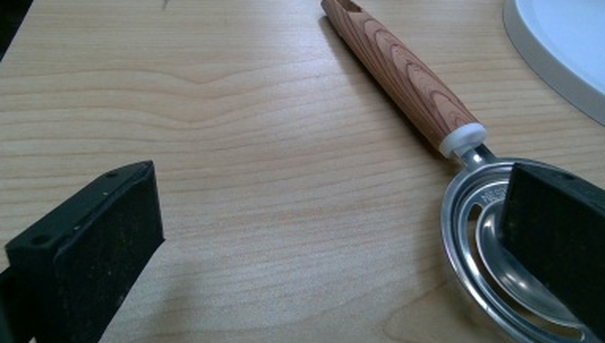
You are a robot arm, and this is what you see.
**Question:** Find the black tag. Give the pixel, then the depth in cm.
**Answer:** I don't see the black tag anywhere in the frame.

**Question:** Need to know the nearer one: the spot at (539, 192) or the metal scoop at (504, 263).
**Answer:** In the depth comparison of the spot at (539, 192) and the metal scoop at (504, 263), the closer one is the spot at (539, 192).

